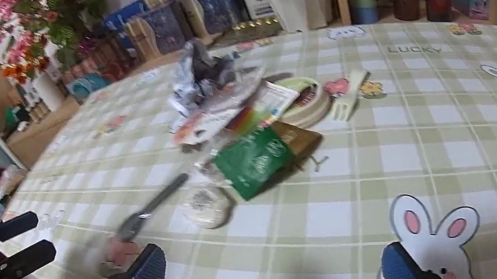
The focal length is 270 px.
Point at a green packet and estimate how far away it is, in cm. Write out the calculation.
Pixel: (248, 162)
Opposite edges: (230, 180), (279, 138)
Size in the image = √((279 − 230)² + (180 − 138)²) = 65 px
Physical size ≈ 5.8 cm
Distance = focal length × physical size ÷ size in the image = 270 × 5.8 ÷ 65 = 24.1 cm
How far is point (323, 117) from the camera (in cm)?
29.2
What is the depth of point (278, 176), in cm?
25.0
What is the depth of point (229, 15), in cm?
72.6
